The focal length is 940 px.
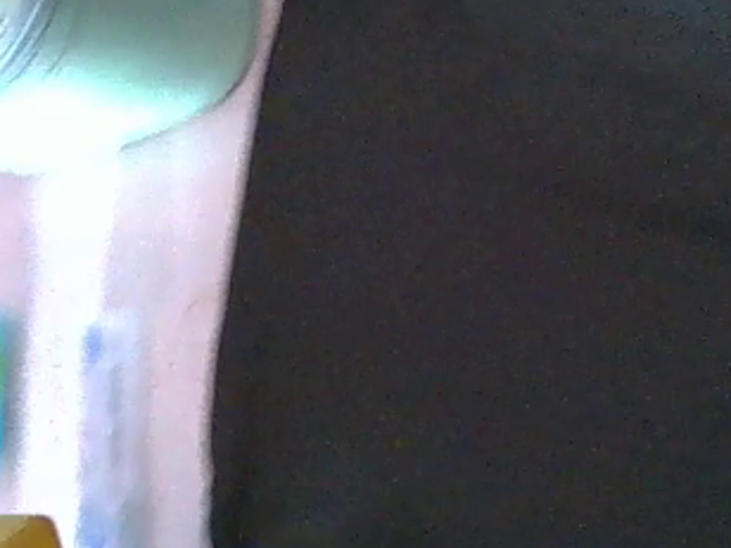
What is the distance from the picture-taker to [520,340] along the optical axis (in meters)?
0.22

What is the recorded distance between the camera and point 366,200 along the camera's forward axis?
0.858ft

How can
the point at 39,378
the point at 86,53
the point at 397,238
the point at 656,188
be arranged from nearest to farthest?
the point at 656,188
the point at 397,238
the point at 86,53
the point at 39,378

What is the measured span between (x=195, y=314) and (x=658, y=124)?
23.8 centimetres

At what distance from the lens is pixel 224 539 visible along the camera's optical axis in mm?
283

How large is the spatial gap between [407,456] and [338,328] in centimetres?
4.3

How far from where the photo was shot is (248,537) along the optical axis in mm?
278

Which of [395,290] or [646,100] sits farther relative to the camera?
[395,290]

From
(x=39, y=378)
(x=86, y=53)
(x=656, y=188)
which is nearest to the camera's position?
(x=656, y=188)

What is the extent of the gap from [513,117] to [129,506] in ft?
0.91

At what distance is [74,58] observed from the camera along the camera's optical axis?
1.062 ft

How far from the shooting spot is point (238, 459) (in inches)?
11.18

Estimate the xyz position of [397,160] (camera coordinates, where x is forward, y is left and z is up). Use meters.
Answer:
(0.253, -0.009, 0.031)

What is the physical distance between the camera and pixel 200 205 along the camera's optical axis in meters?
0.39

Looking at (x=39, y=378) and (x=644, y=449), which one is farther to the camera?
(x=39, y=378)

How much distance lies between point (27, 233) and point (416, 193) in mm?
315

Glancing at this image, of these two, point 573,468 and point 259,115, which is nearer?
point 573,468

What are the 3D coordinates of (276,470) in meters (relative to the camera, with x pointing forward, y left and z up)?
(0.276, 0.025, -0.057)

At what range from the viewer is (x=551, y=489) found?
0.712ft

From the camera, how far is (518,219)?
22.3cm

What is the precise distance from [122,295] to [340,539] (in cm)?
20.9

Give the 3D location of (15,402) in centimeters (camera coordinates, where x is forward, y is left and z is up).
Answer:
(51.1, 18.3, -6.7)
